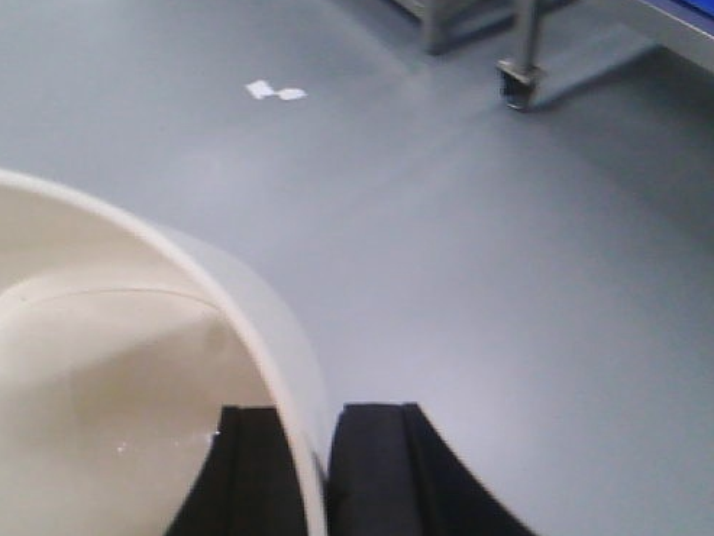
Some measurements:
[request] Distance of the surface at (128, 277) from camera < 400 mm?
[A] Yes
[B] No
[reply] [A] Yes
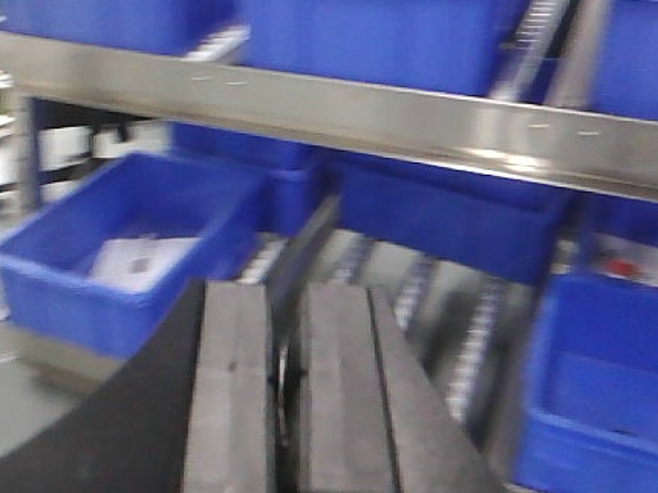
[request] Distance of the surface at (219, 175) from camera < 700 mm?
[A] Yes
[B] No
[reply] [B] No
